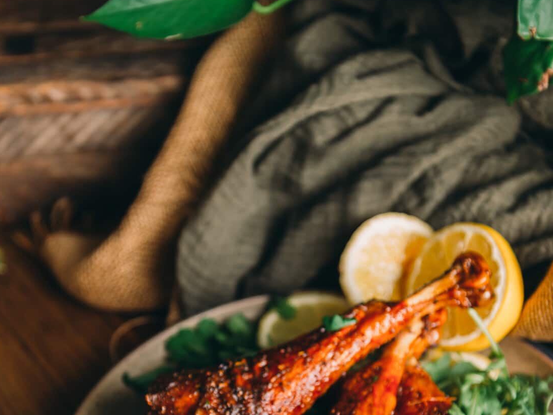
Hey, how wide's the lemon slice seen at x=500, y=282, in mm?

63 mm.

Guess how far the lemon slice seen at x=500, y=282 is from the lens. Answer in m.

0.679 m.

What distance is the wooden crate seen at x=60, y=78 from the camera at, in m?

0.812 m.

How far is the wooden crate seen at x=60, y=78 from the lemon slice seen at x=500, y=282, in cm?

31.7 cm.

